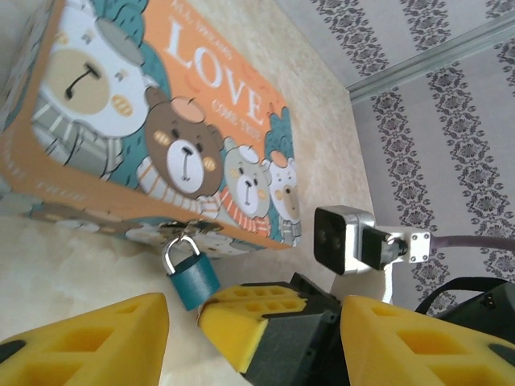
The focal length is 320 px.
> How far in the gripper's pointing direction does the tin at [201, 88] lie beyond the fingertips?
roughly 11.4 cm
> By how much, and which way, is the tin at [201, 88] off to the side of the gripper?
3.0 cm to the left
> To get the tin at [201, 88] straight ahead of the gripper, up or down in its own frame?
up
